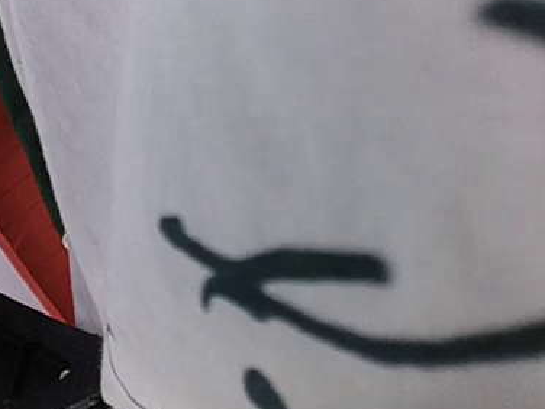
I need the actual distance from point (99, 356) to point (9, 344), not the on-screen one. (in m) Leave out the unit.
0.054
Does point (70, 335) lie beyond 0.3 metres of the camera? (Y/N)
N
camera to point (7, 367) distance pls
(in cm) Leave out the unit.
15.2
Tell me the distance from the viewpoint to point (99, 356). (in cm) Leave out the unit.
12.7
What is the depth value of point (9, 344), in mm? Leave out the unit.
156
